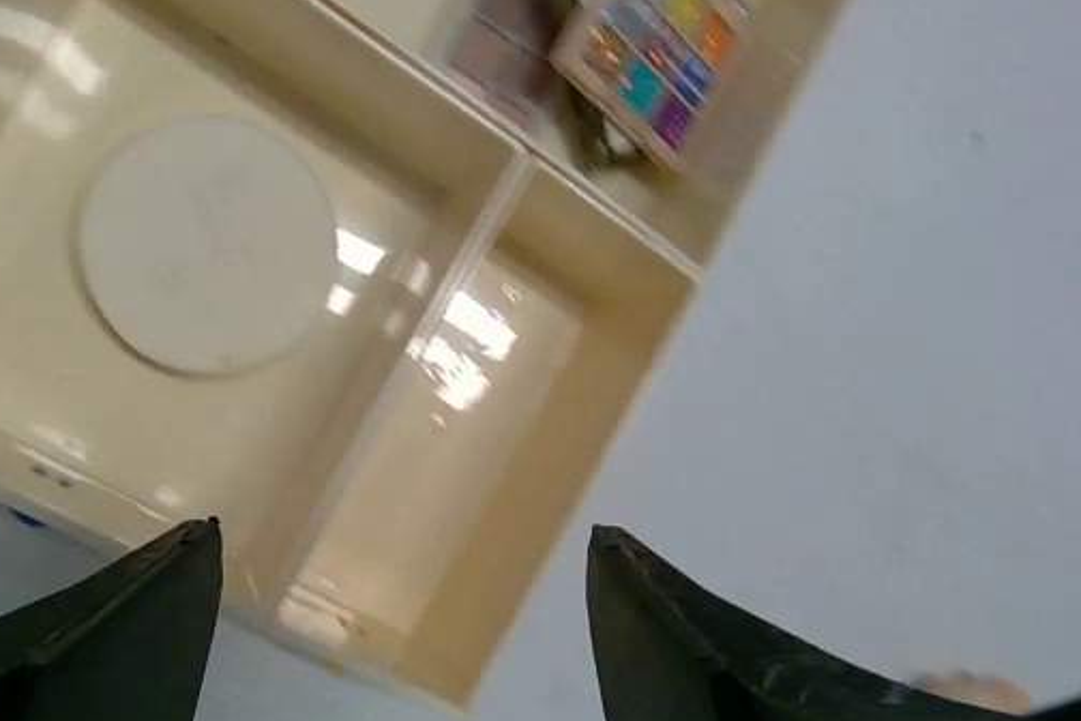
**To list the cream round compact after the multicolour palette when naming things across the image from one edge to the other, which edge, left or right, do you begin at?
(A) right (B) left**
(A)

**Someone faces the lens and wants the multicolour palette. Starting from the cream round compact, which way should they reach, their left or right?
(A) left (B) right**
(A)

